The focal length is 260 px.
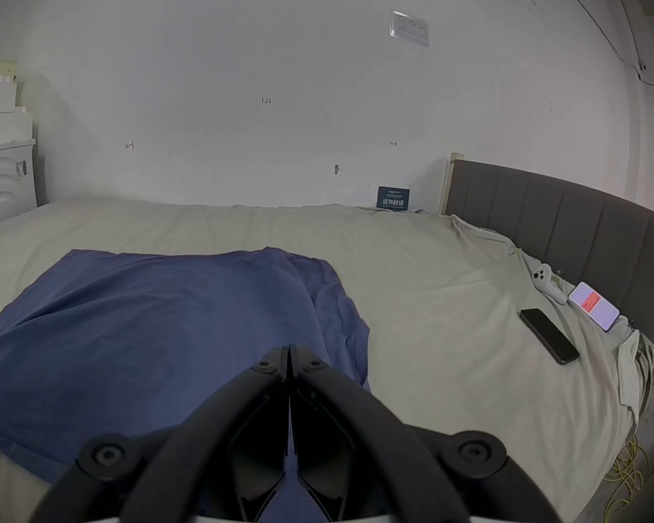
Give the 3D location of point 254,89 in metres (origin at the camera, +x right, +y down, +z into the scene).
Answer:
(-0.290, -0.721, 0.892)

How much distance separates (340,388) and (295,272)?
0.367 metres

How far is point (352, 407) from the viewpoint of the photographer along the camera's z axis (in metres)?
0.067

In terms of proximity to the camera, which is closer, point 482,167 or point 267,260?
point 267,260

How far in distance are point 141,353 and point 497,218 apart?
43.71 inches

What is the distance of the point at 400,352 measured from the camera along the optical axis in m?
0.352

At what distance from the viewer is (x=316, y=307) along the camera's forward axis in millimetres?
391

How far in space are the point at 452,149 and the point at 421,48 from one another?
55.2 centimetres

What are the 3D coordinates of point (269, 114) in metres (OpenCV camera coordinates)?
(-0.231, -0.622, 0.953)

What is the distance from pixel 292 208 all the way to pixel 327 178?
0.812 ft

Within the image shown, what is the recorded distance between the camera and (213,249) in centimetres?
55.7

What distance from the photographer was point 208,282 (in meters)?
0.414

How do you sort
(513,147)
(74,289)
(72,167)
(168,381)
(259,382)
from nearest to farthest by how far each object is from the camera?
(259,382) → (168,381) → (74,289) → (72,167) → (513,147)

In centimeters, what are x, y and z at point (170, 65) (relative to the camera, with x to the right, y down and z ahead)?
(-65.4, -84.1, 74.5)

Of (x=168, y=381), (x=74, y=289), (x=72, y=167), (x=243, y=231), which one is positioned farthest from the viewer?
(x=72, y=167)

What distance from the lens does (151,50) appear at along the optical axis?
0.684m

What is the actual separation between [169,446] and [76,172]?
149.3cm

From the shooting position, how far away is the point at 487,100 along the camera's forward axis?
3.665 ft

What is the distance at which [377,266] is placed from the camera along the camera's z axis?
1.927 feet

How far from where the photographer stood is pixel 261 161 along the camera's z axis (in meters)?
1.029

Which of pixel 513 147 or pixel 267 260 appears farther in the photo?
pixel 513 147

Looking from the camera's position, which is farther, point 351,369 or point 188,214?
point 188,214

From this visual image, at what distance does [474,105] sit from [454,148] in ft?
0.996
